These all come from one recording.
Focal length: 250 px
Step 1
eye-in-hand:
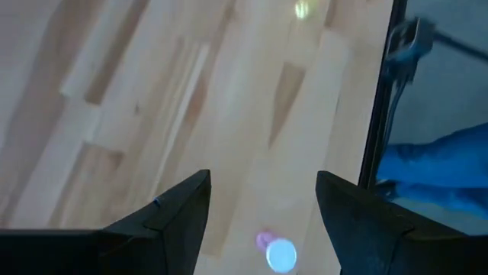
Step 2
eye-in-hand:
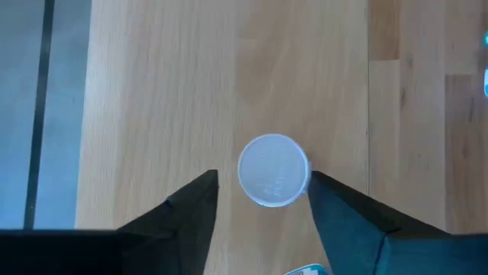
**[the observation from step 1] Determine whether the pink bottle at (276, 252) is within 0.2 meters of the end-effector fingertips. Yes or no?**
yes

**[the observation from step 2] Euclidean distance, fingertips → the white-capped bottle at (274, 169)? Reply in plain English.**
The gap between the jaw tips and the white-capped bottle at (274, 169) is about 0.022 meters.

